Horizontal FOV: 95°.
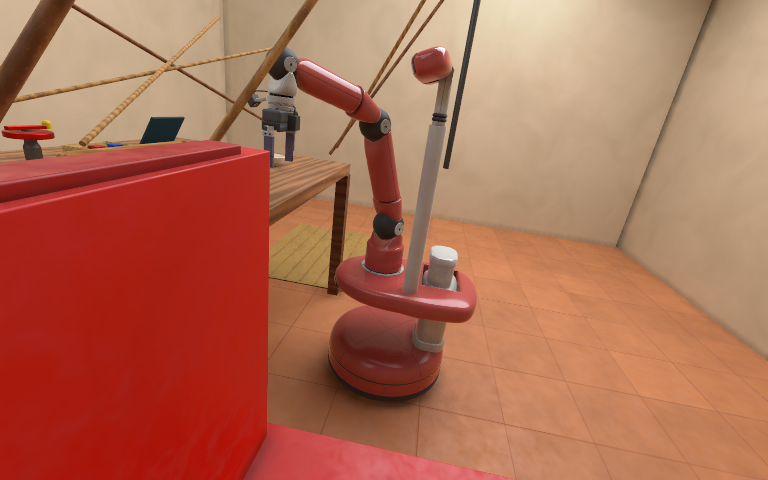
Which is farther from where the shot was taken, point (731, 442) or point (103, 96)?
point (103, 96)

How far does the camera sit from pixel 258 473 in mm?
540

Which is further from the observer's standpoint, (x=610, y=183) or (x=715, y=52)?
(x=610, y=183)

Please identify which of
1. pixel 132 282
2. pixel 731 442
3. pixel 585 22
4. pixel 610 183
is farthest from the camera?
pixel 610 183

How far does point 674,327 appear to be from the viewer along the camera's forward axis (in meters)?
2.159

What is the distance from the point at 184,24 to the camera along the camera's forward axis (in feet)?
9.576

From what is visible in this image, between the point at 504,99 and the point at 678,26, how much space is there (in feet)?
4.718

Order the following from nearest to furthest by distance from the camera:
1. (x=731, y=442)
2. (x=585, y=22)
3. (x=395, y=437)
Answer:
(x=395, y=437) < (x=731, y=442) < (x=585, y=22)

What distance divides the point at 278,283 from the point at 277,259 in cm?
30.9

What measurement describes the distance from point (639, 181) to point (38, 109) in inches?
180.42

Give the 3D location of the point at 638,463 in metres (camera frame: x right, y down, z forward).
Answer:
(0.883, 0.776, 1.217)

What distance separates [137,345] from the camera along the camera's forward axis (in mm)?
267

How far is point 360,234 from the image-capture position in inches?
116.44

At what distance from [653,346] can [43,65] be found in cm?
371.9

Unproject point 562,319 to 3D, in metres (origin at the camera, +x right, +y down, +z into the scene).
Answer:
(1.058, 0.471, 2.077)

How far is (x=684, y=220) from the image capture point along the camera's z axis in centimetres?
272.7

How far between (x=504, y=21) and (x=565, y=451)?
10.676 ft

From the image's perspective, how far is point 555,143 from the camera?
3333mm

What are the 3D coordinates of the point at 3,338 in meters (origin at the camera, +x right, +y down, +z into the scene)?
(-0.191, 0.049, 0.176)

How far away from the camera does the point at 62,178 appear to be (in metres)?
0.201

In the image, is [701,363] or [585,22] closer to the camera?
[701,363]

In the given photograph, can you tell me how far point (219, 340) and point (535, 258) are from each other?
2.982m

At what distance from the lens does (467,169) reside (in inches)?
139.03
